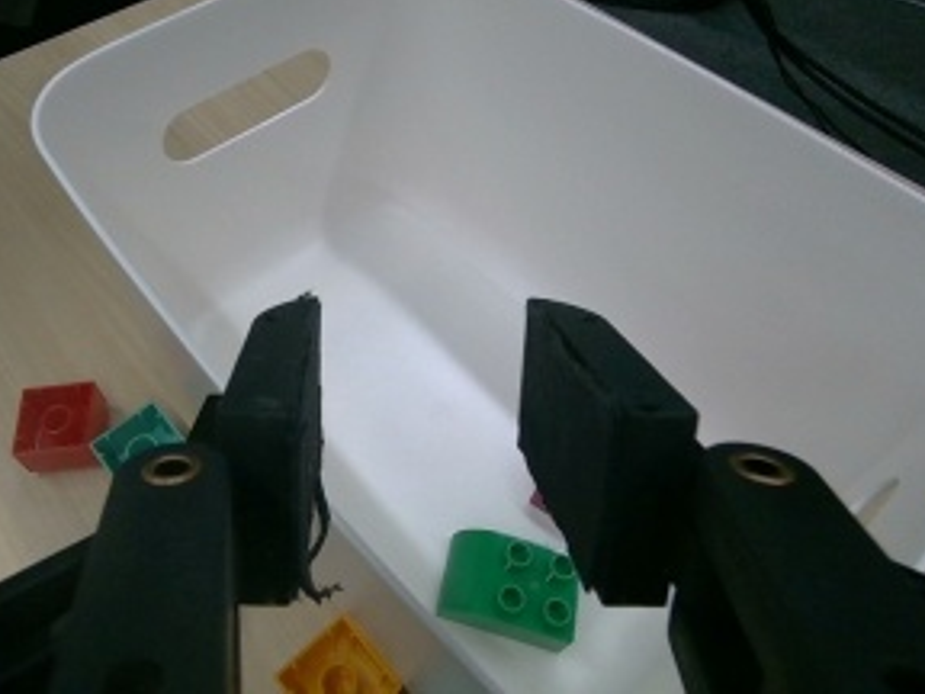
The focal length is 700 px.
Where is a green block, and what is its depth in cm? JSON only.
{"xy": [509, 586], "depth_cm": 24.8}
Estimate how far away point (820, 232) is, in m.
0.22
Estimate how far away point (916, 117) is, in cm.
139.6
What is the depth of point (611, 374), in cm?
7.9
